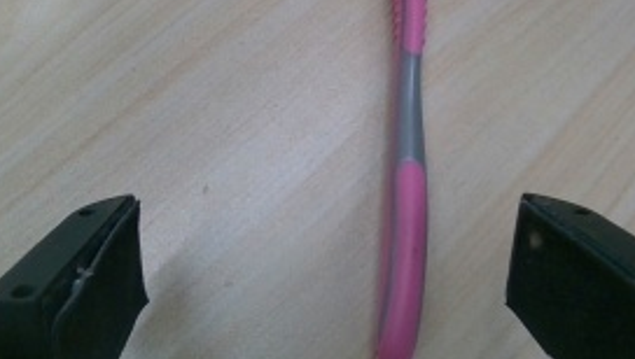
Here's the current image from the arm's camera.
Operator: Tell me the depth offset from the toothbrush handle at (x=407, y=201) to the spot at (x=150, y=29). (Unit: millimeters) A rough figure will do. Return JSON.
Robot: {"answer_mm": 20}
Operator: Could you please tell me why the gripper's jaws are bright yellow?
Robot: The gripper's jaws are actually black, not bright yellow.
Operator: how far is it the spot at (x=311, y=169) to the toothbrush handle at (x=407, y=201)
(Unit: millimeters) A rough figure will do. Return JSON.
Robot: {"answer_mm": 26}
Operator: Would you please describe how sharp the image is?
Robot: Slightly soft and grainy.
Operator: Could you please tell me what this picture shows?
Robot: A slim, curved object that looks like a toothbrush lies on a pale wood-grain surface, between the two dark jaws of a gripper.
